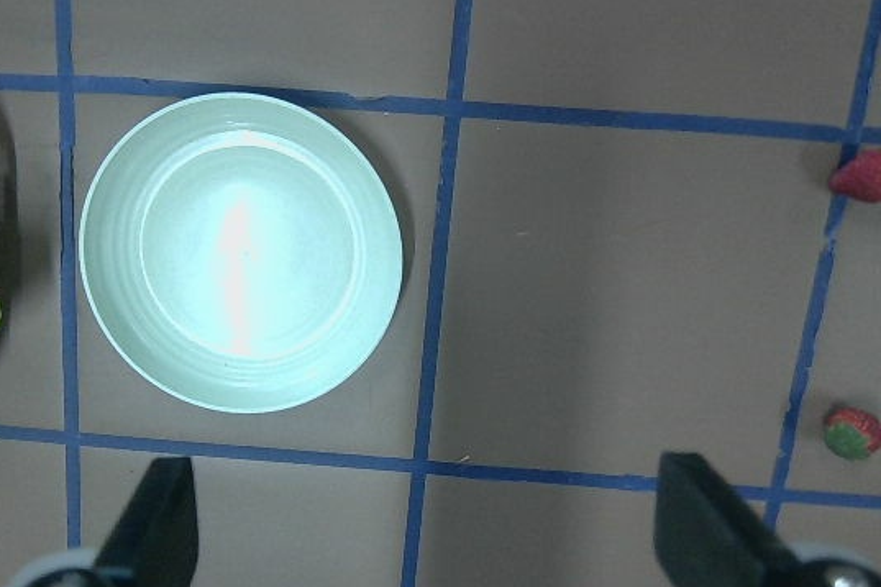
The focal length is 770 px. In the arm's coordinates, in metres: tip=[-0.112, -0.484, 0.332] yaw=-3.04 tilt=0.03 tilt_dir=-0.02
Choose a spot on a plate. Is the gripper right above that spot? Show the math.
Plate: pixel (241, 246)
Going straight down, the gripper lands at: (414, 239)
Error right in the image ~ -0.108 m
Error up in the image ~ -0.003 m
Image right, in the arm's axes = (cos(yaw), sin(yaw)) = (cos(-3.04), sin(-3.04)) = (-0.995, -0.101)
Image up, in the arm's axes = (-sin(yaw), cos(yaw)) = (0.101, -0.995)
Move = error right * image right + error up * image up = -0.108 * (-0.995, -0.101) + (-0.003) * (0.101, -0.995) = (0.107, 0.014) m
Target = tip + move = (-0.112, -0.484) + (0.107, 0.014) = (-0.005, -0.470) m
Distance to move = sqrt(0.107**2 + 0.014**2) = 0.108 m
Lined up (within 0.02 m)? 0.108 >= 0.02, so no
